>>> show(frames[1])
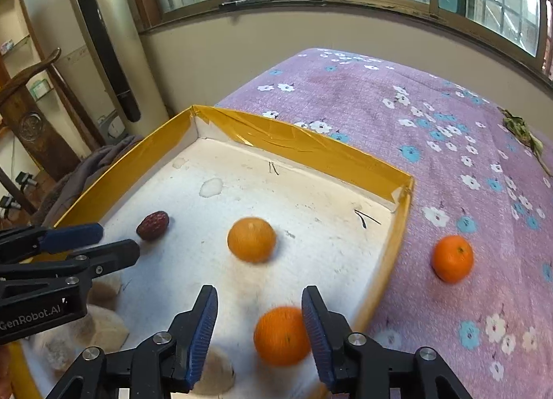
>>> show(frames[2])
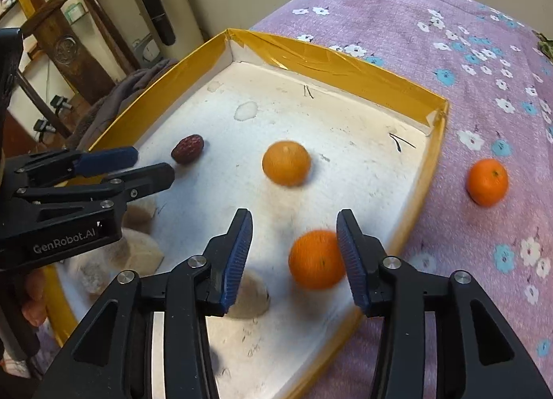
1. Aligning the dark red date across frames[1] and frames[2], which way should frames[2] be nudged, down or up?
Down.
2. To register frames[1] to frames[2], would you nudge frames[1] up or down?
Up.
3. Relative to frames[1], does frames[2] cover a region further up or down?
Down.
